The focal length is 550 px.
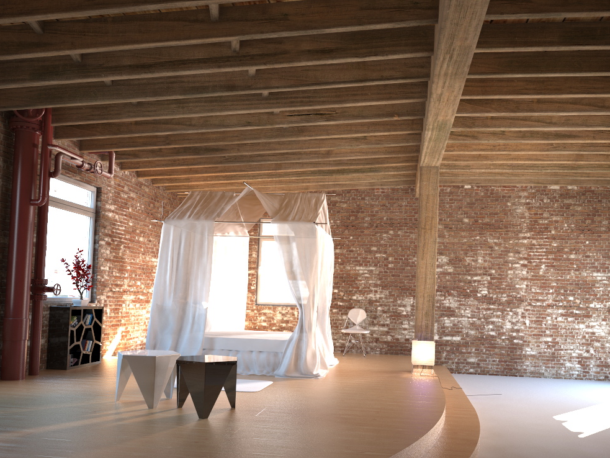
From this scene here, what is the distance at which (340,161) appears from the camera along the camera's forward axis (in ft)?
30.8

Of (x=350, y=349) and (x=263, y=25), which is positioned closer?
(x=263, y=25)

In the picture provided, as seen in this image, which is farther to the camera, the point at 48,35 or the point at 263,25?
the point at 48,35

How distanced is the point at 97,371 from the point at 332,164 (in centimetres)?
486

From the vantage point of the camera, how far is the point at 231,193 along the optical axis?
8.69 m

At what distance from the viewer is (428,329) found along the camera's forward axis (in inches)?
314

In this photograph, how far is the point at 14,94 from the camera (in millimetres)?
6510

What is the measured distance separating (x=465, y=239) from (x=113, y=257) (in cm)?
646

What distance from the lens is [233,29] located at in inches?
191

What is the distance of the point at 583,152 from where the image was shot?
26.8ft

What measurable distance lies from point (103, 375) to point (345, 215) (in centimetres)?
574

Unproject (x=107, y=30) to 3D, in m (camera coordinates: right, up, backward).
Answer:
(-1.73, 1.72, -5.07)

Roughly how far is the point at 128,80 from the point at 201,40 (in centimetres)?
173

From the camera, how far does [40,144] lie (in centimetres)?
740

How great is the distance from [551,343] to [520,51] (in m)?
6.50

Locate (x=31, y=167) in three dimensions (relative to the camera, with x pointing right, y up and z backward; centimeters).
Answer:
(-323, 71, -675)

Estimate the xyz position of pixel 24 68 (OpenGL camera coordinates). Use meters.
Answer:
(-2.83, 1.60, -5.84)

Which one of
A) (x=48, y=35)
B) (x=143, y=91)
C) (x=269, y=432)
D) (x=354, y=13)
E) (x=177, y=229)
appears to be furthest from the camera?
(x=177, y=229)

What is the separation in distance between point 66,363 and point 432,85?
5.79m

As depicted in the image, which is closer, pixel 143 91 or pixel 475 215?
pixel 143 91

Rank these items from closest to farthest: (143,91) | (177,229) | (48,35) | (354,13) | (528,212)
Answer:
(354,13) < (48,35) < (143,91) < (177,229) < (528,212)

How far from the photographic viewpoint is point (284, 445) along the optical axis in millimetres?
3843

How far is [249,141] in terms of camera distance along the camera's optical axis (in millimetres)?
7869
